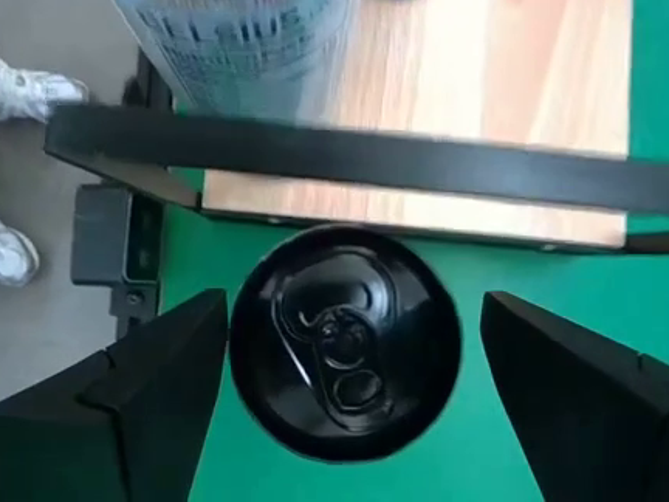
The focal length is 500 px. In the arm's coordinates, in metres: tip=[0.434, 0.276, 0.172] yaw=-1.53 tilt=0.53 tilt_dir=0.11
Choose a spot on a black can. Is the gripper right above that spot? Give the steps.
Black can: pixel (344, 346)
Where the gripper would land: (359, 310)
Error right in the image ≈ -0.003 m
Error up in the image ≈ -0.008 m
Image right, in the arm's axes = (cos(yaw), sin(yaw)) = (cos(-1.53), sin(-1.53)) = (0.041, -0.999)
Image up, in the arm's axes = (-sin(yaw), cos(yaw)) = (0.999, 0.041)
Move = error right × image right + error up × image up = -0.003 × (0.041, -0.999) + (-0.008) × (0.999, 0.041) = (-0.008, 0.003) m
New position = tip + move = (0.434, 0.276) + (-0.008, 0.003) = (0.426, 0.279) m
Length of the move = √((-0.008)² + 0.003²) = 0.009 m
Lined up (within 0.02 m)? 0.009 < 0.02, so yes
